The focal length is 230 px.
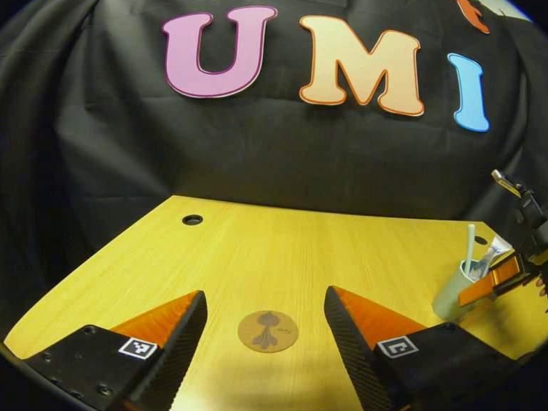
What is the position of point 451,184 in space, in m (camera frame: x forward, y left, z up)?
(0.558, -0.561, 0.065)

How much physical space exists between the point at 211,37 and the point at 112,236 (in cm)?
81.2

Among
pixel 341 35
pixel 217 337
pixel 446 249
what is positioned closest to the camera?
pixel 217 337

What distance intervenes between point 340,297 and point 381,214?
59.3 centimetres

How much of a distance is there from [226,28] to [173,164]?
0.459 m

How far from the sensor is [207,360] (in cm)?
20.3

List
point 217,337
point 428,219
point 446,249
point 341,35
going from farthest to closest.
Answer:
point 428,219 → point 446,249 → point 341,35 → point 217,337

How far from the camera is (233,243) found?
1.511 feet

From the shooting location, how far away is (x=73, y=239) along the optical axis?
0.629m

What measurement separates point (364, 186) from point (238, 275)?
442mm

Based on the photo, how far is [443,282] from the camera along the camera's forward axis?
0.354 meters

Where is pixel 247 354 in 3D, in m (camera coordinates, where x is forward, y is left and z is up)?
(0.220, 0.030, -0.204)

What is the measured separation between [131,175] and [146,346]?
68.8cm

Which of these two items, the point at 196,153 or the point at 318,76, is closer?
the point at 318,76

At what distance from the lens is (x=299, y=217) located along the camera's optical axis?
0.602 m

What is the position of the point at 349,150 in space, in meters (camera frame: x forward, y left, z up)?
(0.559, -0.197, 0.161)

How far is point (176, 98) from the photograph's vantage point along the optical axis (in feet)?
1.637

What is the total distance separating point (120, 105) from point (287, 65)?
0.489m

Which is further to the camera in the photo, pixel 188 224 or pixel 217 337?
pixel 188 224

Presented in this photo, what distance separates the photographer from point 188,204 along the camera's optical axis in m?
0.619

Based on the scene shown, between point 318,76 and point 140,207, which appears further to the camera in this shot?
point 140,207

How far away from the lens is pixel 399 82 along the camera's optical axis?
1.464 ft

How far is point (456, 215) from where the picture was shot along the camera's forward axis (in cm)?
61.6
